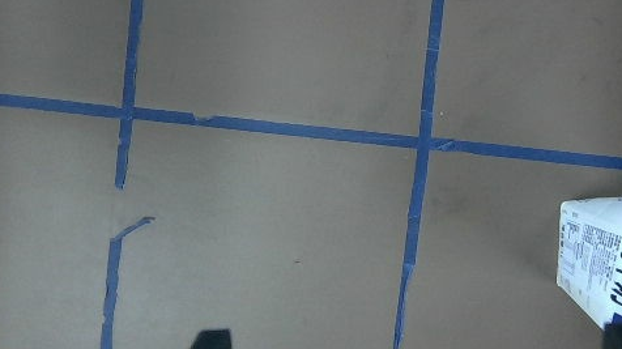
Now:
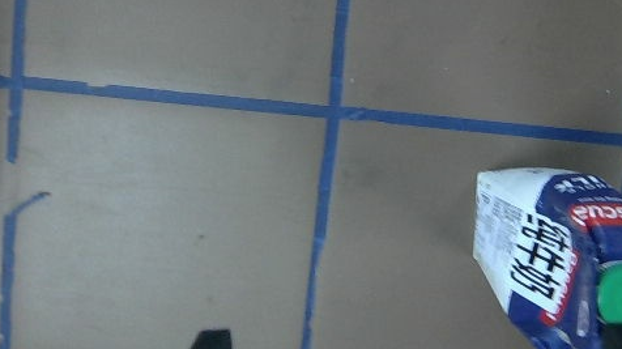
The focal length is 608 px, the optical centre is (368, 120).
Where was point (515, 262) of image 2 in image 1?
[616, 285]
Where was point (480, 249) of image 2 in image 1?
[567, 275]
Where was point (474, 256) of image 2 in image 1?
[559, 283]
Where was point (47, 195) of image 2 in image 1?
[152, 220]
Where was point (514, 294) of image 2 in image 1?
[616, 317]
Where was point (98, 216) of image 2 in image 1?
[199, 241]
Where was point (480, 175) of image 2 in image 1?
[564, 205]
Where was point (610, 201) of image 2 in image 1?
out of view
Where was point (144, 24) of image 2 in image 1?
[249, 60]
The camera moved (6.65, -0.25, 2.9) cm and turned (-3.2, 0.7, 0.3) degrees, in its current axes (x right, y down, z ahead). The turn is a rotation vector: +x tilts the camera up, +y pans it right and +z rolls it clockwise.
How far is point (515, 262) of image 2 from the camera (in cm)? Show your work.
In image 1: (616, 285)
Lens distortion: small
Without the rotation = (616, 285) rotated by (3.2, -0.7, -0.3) degrees = (605, 247)
Disparity in x = 605 − 515 = 90 px
Pixels from centre = 605 − 368 = 237 px
Depth = (focal length × move right − pixels from centre × move ahead) ÷ disparity = (608 × 6.65 − 237 × 2.9) ÷ 90 = (4043.2 − 687.3) ÷ 90 = 3355.9 ÷ 90 = 37.3 cm
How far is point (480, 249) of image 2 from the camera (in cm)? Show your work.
In image 1: (567, 275)
Lens distortion: small
Without the rotation = (567, 275) rotated by (3.2, -0.7, -0.3) degrees = (557, 238)
Disparity in x = 557 − 480 = 77 px
Pixels from centre = 557 − 368 = 189 px
Depth = (focal length × move right − pixels from centre × move ahead) ÷ disparity = (608 × 6.65 − 189 × 2.9) ÷ 77 = (4043.2 − 548.1) ÷ 77 = 3495.1 ÷ 77 = 45.4 cm
